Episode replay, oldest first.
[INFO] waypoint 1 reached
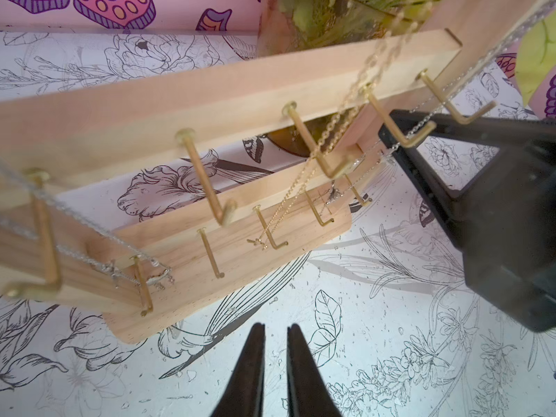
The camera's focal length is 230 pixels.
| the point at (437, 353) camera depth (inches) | 9.7 |
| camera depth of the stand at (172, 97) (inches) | 2.7 |
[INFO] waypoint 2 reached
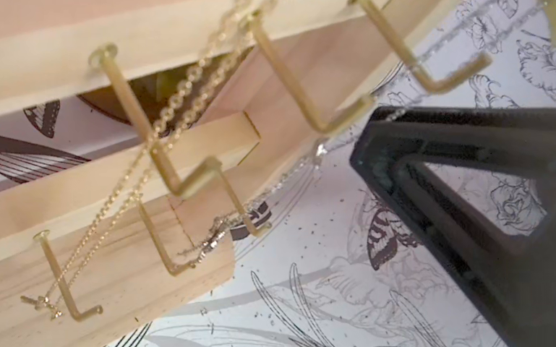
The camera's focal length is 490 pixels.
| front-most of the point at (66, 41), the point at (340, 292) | point at (66, 41) |
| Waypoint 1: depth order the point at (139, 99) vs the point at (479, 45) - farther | point at (479, 45) |
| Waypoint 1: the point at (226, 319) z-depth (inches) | 8.4 |
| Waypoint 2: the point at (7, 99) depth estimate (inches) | 3.2 |
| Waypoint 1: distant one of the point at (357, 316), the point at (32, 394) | point at (357, 316) |
